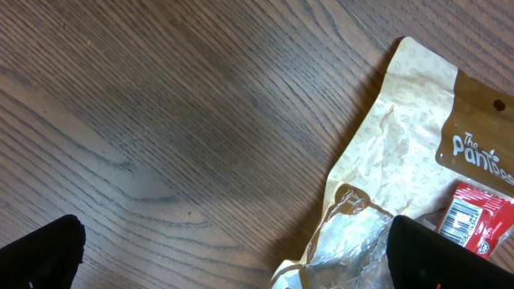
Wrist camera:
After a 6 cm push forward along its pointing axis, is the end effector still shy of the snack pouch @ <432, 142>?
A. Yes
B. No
A.
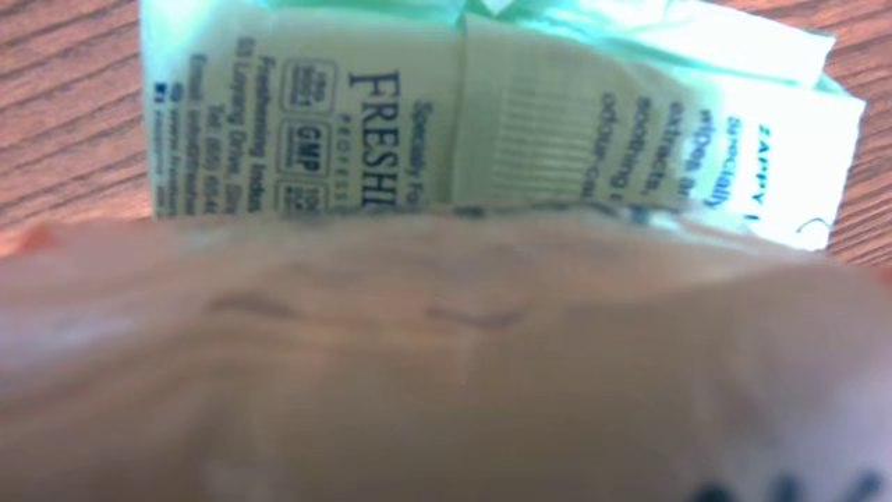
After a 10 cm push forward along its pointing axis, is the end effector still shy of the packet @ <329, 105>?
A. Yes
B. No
B.
